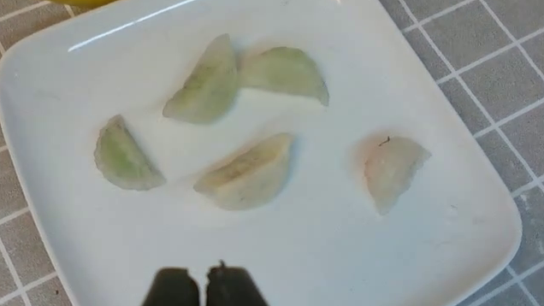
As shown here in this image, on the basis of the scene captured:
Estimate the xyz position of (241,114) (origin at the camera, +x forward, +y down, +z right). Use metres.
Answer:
(0.444, -0.022, -0.017)

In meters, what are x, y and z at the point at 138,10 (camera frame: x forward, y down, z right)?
(0.448, -0.084, -0.078)

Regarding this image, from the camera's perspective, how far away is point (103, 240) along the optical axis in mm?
402

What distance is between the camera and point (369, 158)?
44.8cm

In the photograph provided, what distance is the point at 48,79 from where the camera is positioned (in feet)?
1.39

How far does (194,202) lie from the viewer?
1.376 ft

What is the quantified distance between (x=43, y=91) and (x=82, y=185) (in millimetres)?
59

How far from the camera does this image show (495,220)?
43.1 centimetres

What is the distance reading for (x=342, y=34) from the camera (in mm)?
476

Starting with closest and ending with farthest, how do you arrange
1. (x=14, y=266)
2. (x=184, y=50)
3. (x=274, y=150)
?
(x=14, y=266)
(x=274, y=150)
(x=184, y=50)

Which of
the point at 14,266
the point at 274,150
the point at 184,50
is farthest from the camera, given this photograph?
the point at 184,50

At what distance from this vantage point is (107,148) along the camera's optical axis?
0.41 meters

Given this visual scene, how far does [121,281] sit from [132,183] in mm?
53

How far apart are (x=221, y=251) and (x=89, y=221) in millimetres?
72

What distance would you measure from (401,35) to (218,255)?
0.559ft

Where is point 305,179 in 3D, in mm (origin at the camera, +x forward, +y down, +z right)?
(436, 15, 19)

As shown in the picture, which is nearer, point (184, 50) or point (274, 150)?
point (274, 150)

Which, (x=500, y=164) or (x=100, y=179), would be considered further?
(x=500, y=164)

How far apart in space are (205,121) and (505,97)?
0.18m

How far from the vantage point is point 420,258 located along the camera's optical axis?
430 mm

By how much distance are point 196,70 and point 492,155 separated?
179 mm

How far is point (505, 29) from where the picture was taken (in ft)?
1.66

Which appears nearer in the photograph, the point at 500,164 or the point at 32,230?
the point at 32,230
